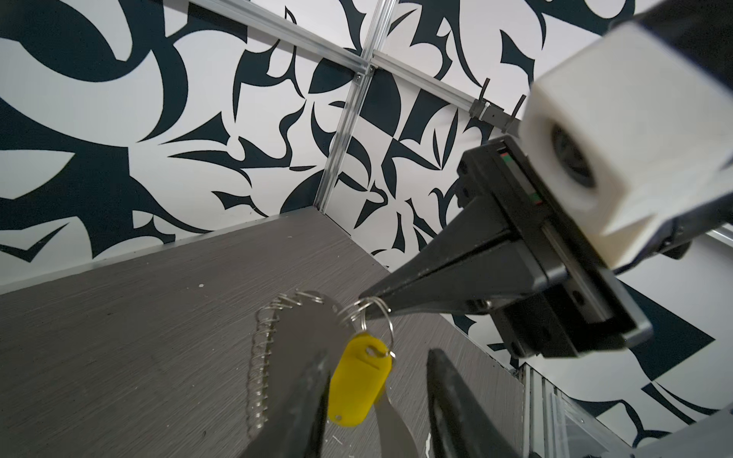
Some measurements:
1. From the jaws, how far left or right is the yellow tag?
0.4 cm to the left
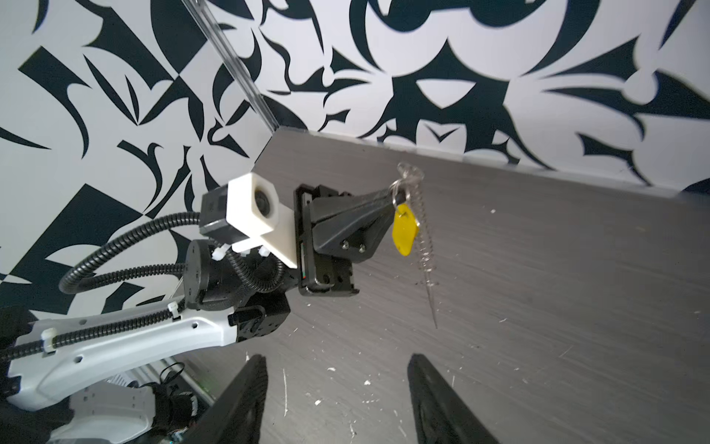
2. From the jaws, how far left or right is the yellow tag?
5.5 cm to the right
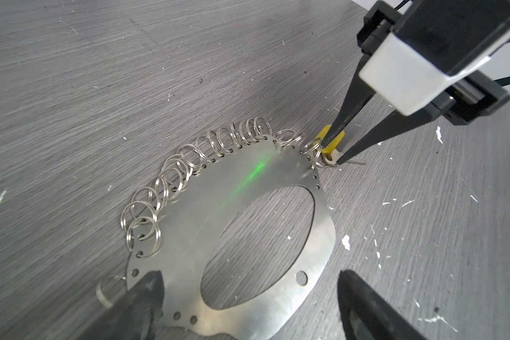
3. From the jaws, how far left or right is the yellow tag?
8.2 cm to the right
